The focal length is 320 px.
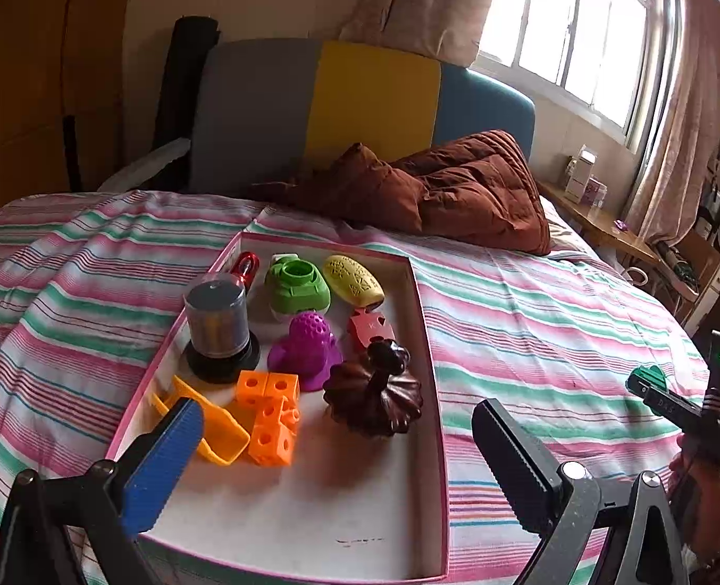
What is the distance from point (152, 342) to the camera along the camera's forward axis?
227 millimetres

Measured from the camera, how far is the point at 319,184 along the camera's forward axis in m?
0.429

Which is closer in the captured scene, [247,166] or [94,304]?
[94,304]

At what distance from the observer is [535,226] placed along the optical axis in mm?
524

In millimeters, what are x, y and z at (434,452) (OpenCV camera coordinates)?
(48, 97, 178)

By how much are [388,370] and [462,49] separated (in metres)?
1.086

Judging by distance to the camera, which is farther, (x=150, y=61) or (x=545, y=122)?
(x=545, y=122)

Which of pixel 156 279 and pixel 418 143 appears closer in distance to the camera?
pixel 156 279

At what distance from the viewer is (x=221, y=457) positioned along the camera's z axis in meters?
0.154

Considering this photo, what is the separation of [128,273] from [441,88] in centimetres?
97.3

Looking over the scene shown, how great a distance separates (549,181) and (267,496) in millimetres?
1569

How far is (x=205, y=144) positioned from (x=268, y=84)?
27.5 centimetres

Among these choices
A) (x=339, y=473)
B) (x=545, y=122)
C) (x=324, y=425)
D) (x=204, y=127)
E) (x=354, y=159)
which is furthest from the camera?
(x=545, y=122)

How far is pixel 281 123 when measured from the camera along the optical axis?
855 mm

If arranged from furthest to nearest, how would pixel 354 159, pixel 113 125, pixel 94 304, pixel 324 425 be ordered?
pixel 113 125 → pixel 354 159 → pixel 94 304 → pixel 324 425

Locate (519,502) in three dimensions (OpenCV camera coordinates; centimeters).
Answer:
(4.6, 5.7, 6.7)

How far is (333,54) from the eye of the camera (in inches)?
30.80

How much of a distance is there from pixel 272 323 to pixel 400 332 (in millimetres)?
113

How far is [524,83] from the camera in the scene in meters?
1.056

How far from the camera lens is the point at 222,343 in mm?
198

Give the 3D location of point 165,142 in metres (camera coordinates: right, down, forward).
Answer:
(-0.669, -0.539, 0.891)

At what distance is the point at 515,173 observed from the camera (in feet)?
1.905

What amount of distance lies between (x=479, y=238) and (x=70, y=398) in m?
0.552
